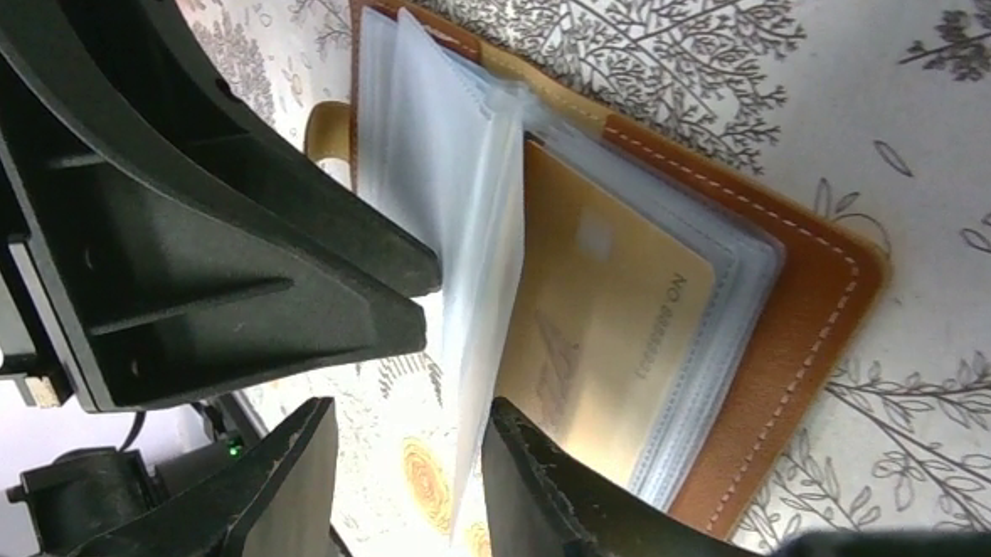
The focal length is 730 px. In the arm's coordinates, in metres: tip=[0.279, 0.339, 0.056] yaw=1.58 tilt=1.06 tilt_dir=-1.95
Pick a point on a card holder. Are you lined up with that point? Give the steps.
Card holder: at (832, 270)
Where the gripper would land, going straight down: (551, 359)
Offset right in the image ≈ 0.050 m
Offset up in the image ≈ 0.042 m
Image right, in the arm's axes = (cos(yaw), sin(yaw)) = (cos(1.58), sin(1.58)) = (-0.009, 1.000)
Image up, in the arm's axes = (-sin(yaw), cos(yaw)) = (-1.000, -0.009)
Move = offset right · image right + offset up · image up = 0.050 · (-0.009, 1.000) + 0.042 · (-1.000, -0.009) = (-0.042, 0.050) m
Goal = tip + move = (0.279, 0.339) + (-0.042, 0.050) = (0.237, 0.389) m
Length of the move = √((-0.042)² + 0.050²) = 0.065 m
Lined up (within 0.02 m)? 0.065 ≥ 0.02, so no
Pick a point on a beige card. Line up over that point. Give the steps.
Beige card: at (614, 291)
Where the gripper would land, going straight down: (551, 359)
Offset right in the image ≈ 0.015 m
Offset up in the image ≈ 0.024 m
Image right, in the arm's axes = (cos(yaw), sin(yaw)) = (cos(1.58), sin(1.58)) = (-0.009, 1.000)
Image up, in the arm's axes = (-sin(yaw), cos(yaw)) = (-1.000, -0.009)
Move = offset right · image right + offset up · image up = 0.015 · (-0.009, 1.000) + 0.024 · (-1.000, -0.009) = (-0.024, 0.015) m
Goal = tip + move = (0.279, 0.339) + (-0.024, 0.015) = (0.255, 0.354) m
Length of the move = √((-0.024)² + 0.015²) = 0.028 m
Lined up before the move (within 0.02 m)? 0.028 ≥ 0.02, so no
